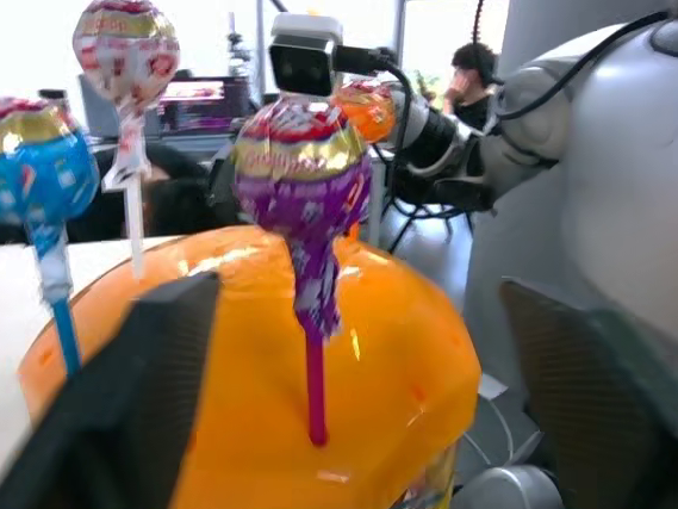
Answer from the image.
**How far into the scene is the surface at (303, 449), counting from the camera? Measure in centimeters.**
It's 13.4 cm away.

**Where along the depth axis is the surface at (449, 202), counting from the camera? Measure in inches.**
About 17.3 in.

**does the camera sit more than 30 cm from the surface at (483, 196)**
yes

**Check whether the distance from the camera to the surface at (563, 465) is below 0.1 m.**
yes

